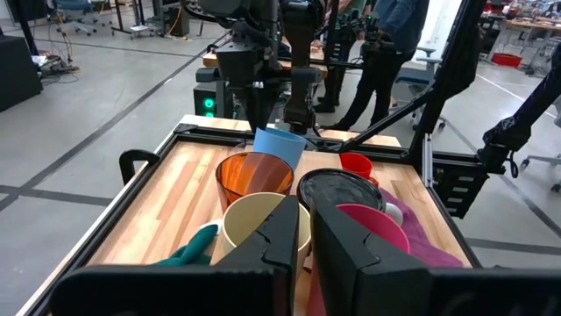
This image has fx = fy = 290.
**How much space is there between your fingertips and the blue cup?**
About 299 mm.

